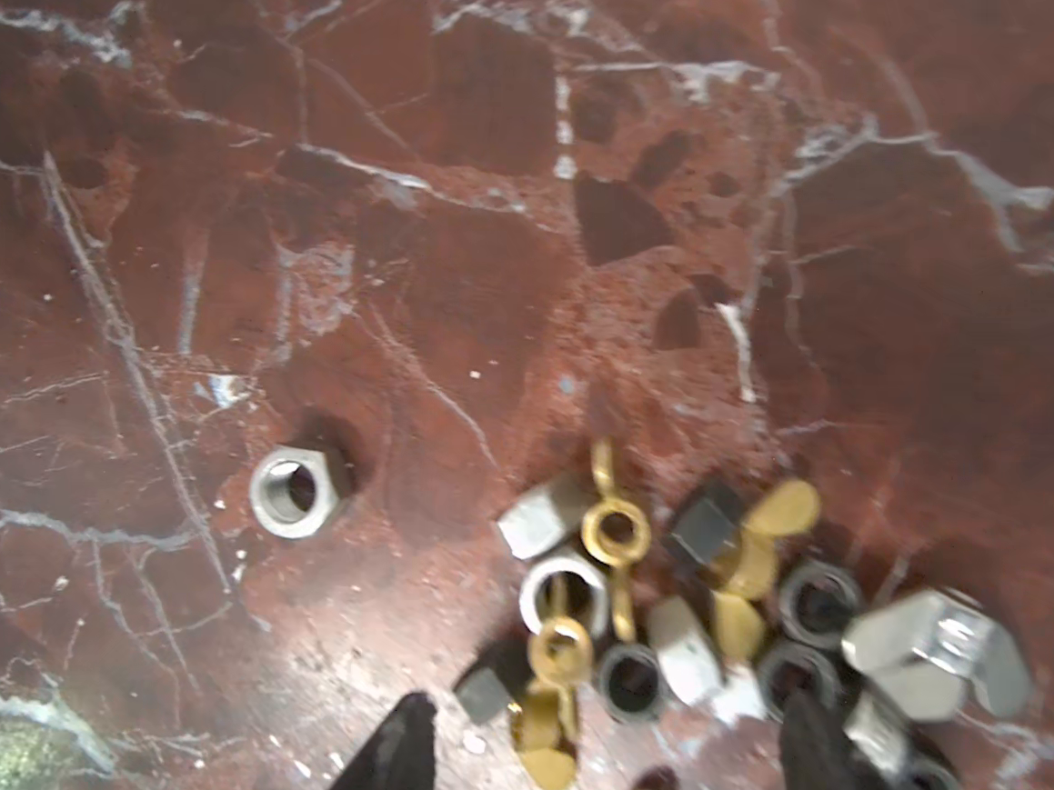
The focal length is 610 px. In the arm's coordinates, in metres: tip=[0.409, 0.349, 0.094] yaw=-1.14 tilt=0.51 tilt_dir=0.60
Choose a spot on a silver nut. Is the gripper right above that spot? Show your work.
Silver nut: pixel (298, 490)
Spot straight below the gripper: (634, 589)
Offset right in the picture ~ -0.101 m
Offset up in the picture ~ 0.020 m
Picture right, in the arm's axes = (cos(yaw), sin(yaw)) = (cos(-1.14), sin(-1.14)) = (0.418, -0.909)
Picture up, in the arm's axes = (-sin(yaw), cos(yaw)) = (0.909, 0.418)
Move = offset right * picture right + offset up * picture up = -0.101 * (0.418, -0.909) + 0.020 * (0.909, 0.418) = (-0.024, 0.100) m
Goal = tip + move = (0.409, 0.349) + (-0.024, 0.100) = (0.385, 0.449) m
Length of the move = sqrt((-0.024)**2 + 0.100**2) = 0.103 m
Lined up (within 0.02 m)? 0.103 >= 0.02, so no
